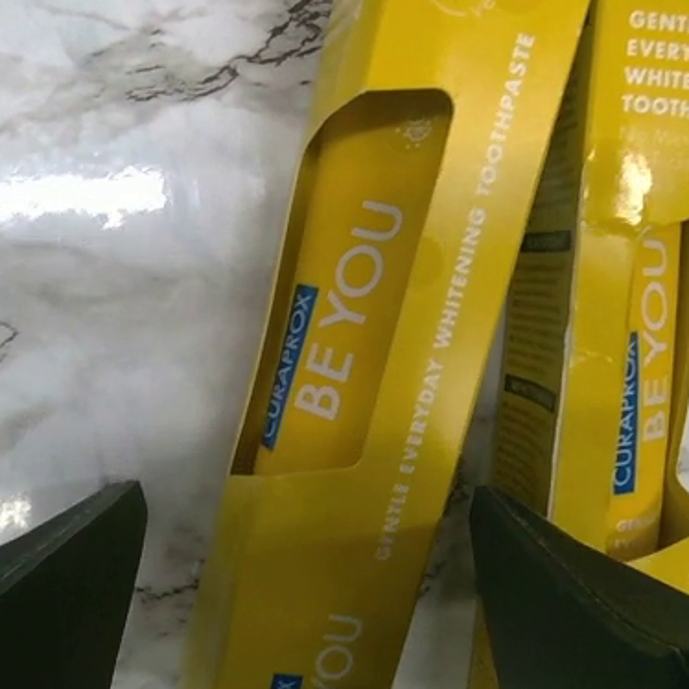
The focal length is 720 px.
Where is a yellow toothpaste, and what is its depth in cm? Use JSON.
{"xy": [382, 148], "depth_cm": 11.6}
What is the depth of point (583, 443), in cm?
13.2
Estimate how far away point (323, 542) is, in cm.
11.9
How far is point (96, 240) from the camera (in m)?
0.14
